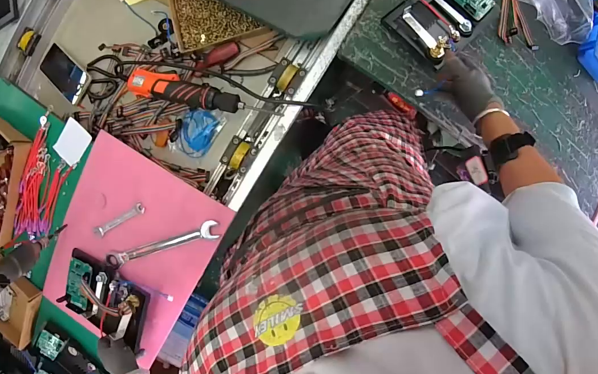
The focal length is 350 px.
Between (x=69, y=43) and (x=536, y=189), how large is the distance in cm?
85.7

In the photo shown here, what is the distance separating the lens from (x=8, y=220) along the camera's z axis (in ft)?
1.670

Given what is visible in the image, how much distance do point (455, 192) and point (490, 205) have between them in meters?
0.041

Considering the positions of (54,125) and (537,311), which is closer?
(537,311)

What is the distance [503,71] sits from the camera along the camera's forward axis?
55.0 cm

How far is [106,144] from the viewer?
54.3 centimetres

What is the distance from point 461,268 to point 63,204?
25.51 inches

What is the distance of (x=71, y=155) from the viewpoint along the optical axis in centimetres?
54.0

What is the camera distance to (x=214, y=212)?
0.564 metres

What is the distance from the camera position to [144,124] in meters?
0.622

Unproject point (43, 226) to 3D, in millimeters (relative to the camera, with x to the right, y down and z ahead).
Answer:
(-501, 82, 555)

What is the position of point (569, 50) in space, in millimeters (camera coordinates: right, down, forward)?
(596, -291, 552)

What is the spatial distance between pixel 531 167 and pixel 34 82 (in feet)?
3.058

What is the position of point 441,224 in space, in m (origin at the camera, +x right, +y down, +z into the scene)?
(0.101, 0.026, 0.233)

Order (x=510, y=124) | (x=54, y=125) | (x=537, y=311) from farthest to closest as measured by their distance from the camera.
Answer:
1. (x=54, y=125)
2. (x=510, y=124)
3. (x=537, y=311)

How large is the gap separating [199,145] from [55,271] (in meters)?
0.396

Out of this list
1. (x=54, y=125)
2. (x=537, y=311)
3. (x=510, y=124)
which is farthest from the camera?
(x=54, y=125)

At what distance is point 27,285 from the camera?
57.2 cm

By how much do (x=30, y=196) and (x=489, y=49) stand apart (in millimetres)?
921

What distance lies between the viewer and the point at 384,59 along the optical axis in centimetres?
53.9

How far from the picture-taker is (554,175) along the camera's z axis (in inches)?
14.14

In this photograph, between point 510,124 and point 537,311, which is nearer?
point 537,311

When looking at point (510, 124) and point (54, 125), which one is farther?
point (54, 125)
